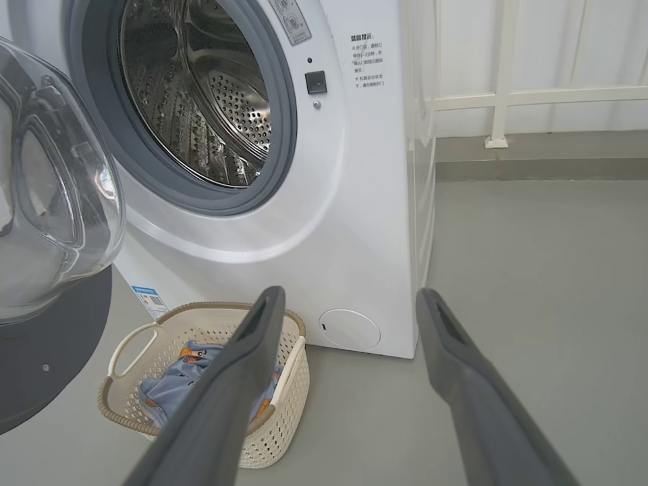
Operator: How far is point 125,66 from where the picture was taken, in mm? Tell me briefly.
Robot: Point 125,66 is at a depth of 487 mm.
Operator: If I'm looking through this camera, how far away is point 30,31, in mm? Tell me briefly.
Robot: Point 30,31 sits 418 mm from the camera.
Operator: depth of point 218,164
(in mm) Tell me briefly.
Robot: The z-distance from the camera to point 218,164 is 589 mm.
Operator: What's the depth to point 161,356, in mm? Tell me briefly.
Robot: Looking through the camera, point 161,356 is about 571 mm away.
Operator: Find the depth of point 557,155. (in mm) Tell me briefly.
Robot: Point 557,155 lies at roughly 980 mm from the camera.
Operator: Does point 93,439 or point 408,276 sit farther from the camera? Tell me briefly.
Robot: Of the pair point 93,439 and point 408,276, the one farther out is point 93,439.
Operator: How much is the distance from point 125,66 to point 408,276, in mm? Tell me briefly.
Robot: The segment joining point 125,66 and point 408,276 has a length of 505 mm.
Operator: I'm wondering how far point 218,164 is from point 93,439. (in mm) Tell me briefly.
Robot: distance from point 93,439 to point 218,164 is roughly 512 mm
